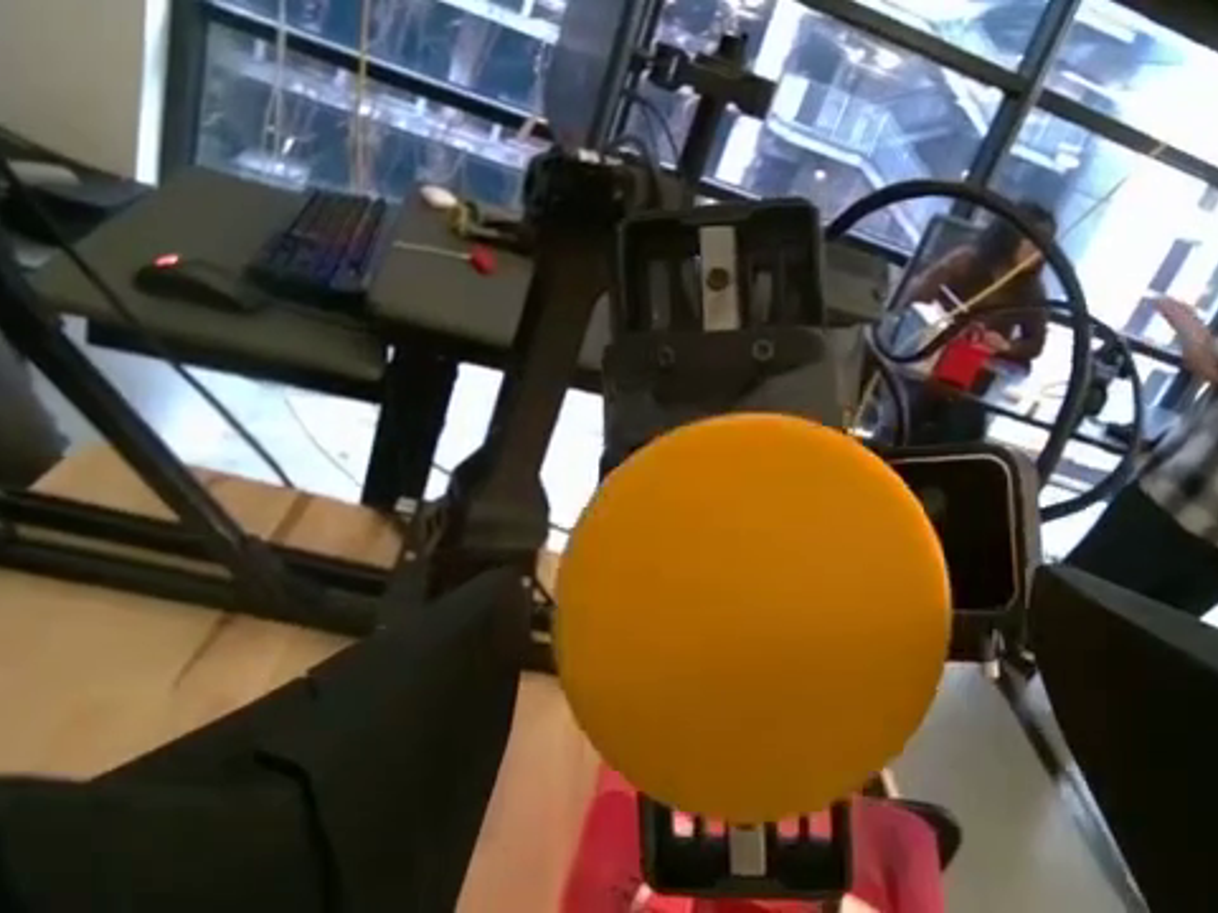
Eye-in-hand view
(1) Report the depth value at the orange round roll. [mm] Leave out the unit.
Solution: 89
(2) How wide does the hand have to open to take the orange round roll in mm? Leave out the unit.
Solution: 42
